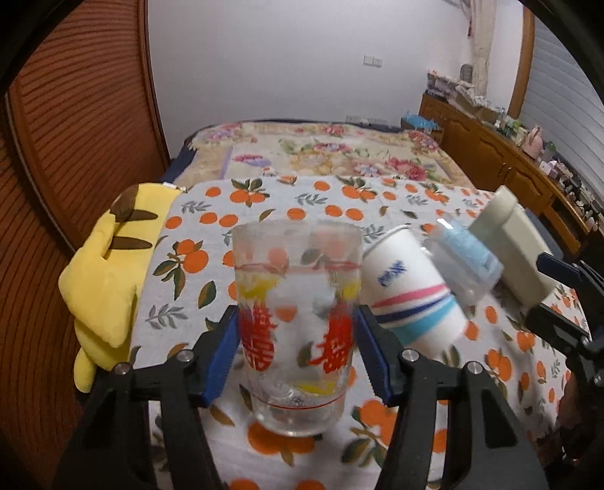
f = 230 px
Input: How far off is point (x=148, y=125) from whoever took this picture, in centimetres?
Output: Roughly 72.3 cm
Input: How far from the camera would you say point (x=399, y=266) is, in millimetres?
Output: Roughly 136 mm
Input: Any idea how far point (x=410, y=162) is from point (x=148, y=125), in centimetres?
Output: Roughly 120.1 cm
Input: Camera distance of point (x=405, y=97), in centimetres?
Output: Roughly 169.6 cm
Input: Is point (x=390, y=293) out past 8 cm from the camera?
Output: Yes
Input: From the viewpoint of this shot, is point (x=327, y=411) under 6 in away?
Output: Yes
